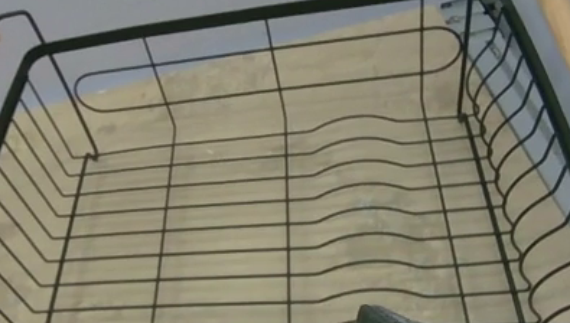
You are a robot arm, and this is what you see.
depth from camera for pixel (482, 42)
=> 684 millimeters.
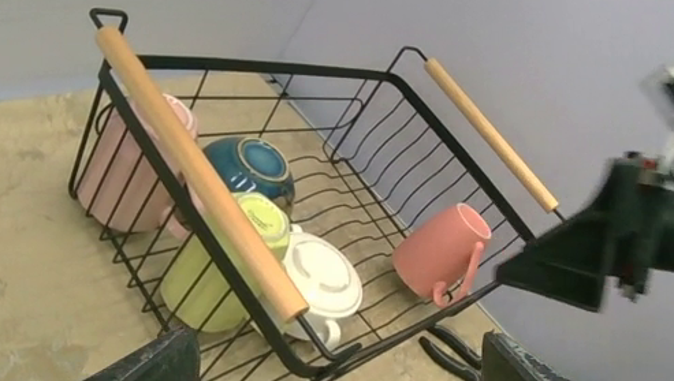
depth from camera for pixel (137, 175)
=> 500 millimeters.
